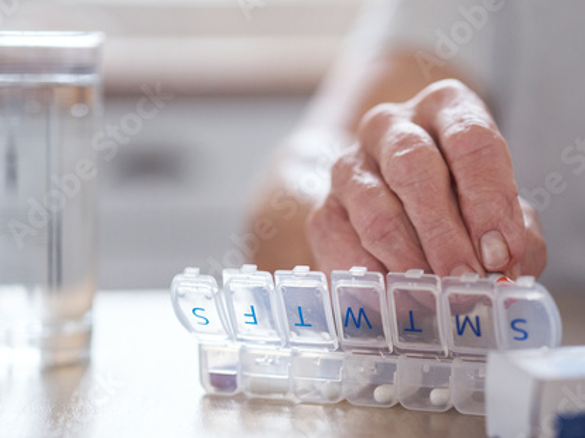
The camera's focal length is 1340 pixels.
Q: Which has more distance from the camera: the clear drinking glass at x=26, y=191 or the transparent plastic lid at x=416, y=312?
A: The clear drinking glass is farther.
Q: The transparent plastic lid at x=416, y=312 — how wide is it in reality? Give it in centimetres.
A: Around 1.9 centimetres, I'd say.
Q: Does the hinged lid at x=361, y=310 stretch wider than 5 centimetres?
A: no
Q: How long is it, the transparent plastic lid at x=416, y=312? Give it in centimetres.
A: That's around 3.1 centimetres.
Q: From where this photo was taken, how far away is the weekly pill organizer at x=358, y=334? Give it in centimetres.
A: Somewhere near 51.8 centimetres.
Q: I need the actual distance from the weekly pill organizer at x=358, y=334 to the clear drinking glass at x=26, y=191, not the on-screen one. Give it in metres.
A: Roughly 0.174 metres in a straight line.
